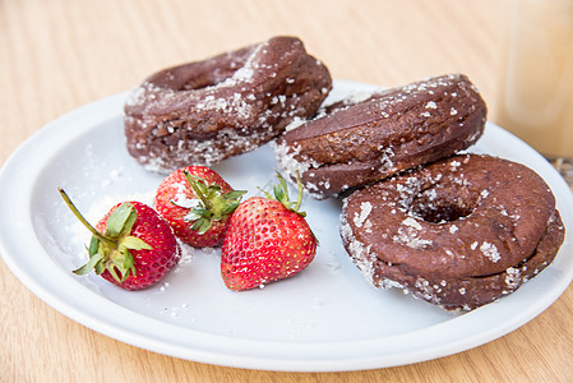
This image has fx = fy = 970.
Q1. How far from the camera would you say the strawberry green stem located at [84, 221] is?
A1. 34.0 cm

Q2. Compared with pixel [504, 97], is the red strawberry located at [129, 245] farther from the camera?
A2. no

Q3. pixel [56, 299] or pixel [132, 176] nearer to camera
A3. pixel [56, 299]

